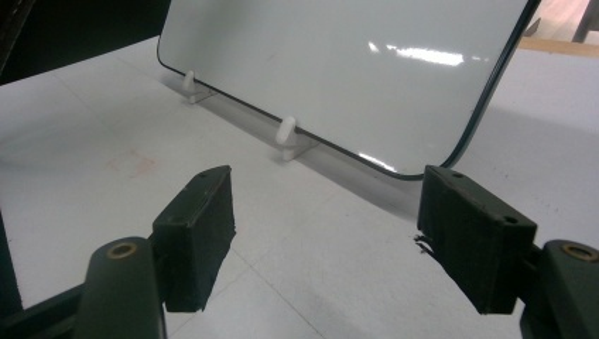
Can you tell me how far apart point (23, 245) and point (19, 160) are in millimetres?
136

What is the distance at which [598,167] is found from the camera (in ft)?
0.69

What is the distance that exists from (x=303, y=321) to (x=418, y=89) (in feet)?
0.48

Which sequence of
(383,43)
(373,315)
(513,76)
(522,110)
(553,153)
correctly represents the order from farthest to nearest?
1. (513,76)
2. (522,110)
3. (553,153)
4. (383,43)
5. (373,315)

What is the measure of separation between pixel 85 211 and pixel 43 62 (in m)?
0.45

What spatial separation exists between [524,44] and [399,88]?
0.30 metres

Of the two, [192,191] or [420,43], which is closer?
[192,191]

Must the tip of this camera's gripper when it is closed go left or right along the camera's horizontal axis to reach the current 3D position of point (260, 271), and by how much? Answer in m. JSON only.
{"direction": "left", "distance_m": 0.031}

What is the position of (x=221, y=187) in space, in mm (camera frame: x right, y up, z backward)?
(-23, -5, -89)

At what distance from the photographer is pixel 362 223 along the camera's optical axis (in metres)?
0.20

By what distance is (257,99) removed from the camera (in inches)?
10.62

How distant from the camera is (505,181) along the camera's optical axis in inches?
8.30

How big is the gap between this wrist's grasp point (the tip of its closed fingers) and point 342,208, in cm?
10.2

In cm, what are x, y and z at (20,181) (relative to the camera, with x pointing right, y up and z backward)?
(-25.4, -1.1, -27.8)

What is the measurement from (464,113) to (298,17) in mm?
154

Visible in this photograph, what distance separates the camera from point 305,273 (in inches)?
6.91

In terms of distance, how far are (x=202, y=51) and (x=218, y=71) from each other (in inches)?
1.70

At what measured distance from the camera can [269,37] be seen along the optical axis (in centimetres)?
27.0

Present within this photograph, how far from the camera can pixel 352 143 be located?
8.20 inches

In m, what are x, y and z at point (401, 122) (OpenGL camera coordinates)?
(0.064, 0.029, -0.189)

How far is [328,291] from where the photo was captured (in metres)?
0.17

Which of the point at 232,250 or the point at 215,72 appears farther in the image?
the point at 215,72

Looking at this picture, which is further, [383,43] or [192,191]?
[383,43]

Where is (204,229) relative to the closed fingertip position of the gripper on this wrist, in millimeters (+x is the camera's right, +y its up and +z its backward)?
(-32, -8, 37)

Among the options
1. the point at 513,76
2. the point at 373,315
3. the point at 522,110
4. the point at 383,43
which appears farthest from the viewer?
the point at 513,76

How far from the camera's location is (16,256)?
21.1 centimetres

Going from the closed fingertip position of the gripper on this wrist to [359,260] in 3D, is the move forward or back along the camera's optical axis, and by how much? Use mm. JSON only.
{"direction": "forward", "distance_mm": 65}
